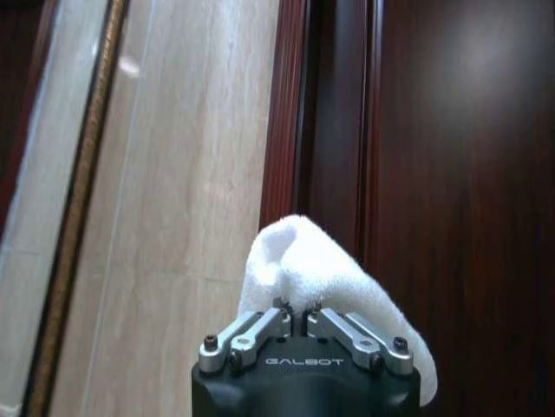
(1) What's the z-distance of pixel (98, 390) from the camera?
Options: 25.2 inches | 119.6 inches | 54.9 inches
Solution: 25.2 inches
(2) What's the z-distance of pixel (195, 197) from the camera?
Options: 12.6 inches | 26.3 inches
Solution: 26.3 inches
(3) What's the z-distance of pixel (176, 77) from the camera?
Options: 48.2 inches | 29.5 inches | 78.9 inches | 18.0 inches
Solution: 29.5 inches
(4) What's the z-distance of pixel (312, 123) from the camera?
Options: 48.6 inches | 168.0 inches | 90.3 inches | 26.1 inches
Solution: 26.1 inches
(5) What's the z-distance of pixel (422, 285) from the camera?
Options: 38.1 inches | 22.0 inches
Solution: 22.0 inches
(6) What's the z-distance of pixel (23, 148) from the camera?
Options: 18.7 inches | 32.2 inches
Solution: 32.2 inches
